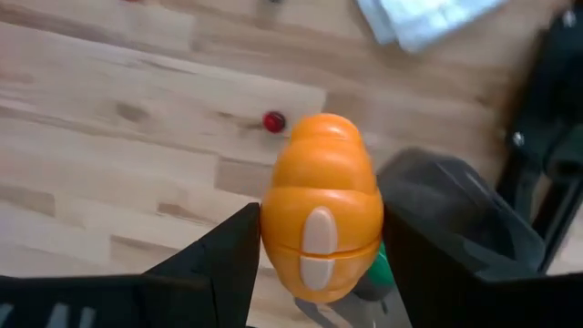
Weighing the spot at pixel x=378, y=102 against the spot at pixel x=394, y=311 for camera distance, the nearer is the spot at pixel x=378, y=102.
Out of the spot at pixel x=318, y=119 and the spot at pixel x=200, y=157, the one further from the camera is the spot at pixel x=200, y=157.
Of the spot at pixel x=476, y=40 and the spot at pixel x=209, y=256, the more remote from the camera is the spot at pixel x=476, y=40.
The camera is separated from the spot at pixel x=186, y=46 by 29.7 cm.
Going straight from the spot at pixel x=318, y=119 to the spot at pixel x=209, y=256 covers 5.6 cm.
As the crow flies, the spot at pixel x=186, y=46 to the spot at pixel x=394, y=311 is 38.6 cm.
